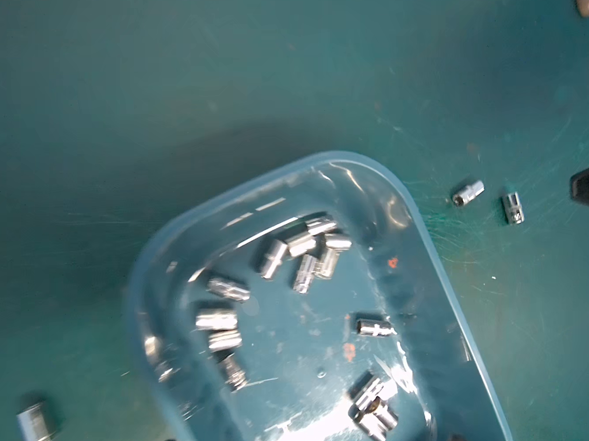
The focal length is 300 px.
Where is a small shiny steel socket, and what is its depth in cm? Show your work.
Position in the image: (213, 318)
Endpoints: (195, 319), (237, 319)
Size in the image = 237 - 195 = 42 px
Real size: about 2.6 cm
Depth = focal length * real size / size in the image = 300 * 2.6 / 42 = 18.6 cm
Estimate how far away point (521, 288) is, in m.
0.28
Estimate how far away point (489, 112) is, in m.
0.27
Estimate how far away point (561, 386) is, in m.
0.29
